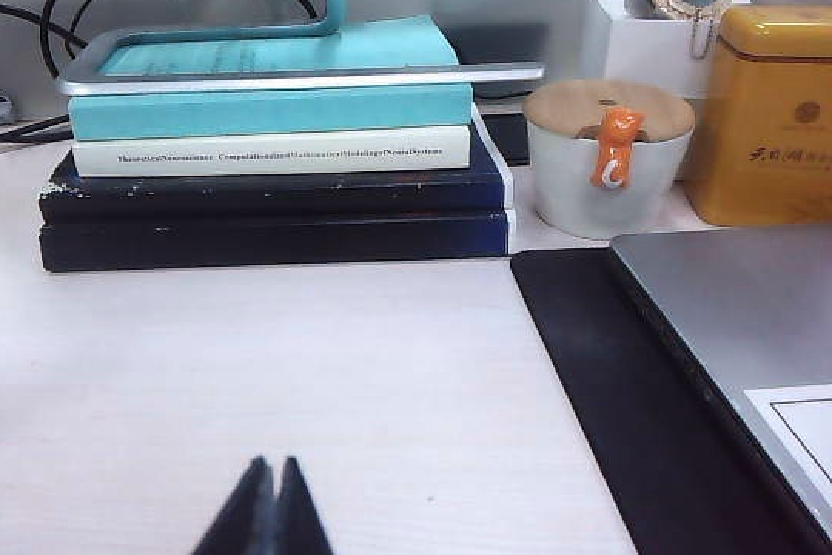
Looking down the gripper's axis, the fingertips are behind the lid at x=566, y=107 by 35.5 centimeters.
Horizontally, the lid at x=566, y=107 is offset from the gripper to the right.
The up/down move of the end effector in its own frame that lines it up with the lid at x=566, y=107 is 10.5 centimeters down.
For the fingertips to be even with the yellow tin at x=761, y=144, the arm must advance 33.5 centimeters.
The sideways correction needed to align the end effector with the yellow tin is 26.0 centimeters to the right.
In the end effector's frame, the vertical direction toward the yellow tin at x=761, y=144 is down.
